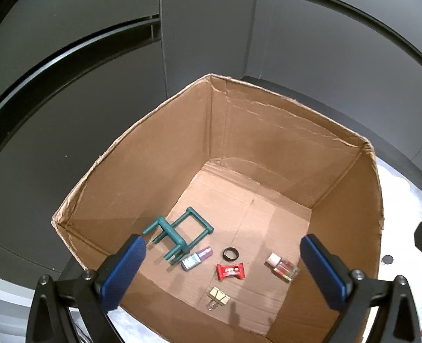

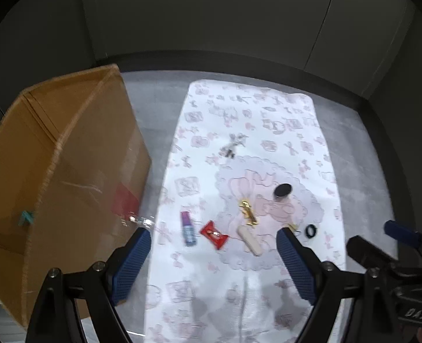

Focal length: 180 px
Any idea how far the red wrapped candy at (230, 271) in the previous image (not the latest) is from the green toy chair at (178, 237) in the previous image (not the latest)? about 106mm
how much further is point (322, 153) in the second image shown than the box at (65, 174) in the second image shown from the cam about 284mm
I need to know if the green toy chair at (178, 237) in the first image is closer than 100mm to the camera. no
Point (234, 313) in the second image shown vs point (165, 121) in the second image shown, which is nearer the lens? point (234, 313) in the second image shown
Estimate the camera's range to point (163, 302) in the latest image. about 225mm
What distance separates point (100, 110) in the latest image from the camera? about 149mm
